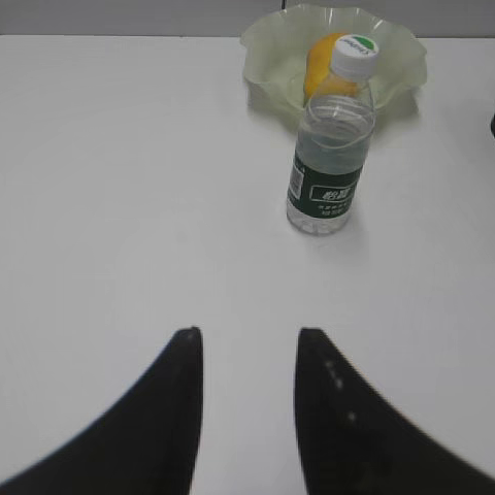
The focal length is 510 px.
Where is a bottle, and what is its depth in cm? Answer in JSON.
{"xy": [336, 126], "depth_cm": 37.2}
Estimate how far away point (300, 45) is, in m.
0.64
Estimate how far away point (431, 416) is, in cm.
34.9
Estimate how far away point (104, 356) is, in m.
0.37
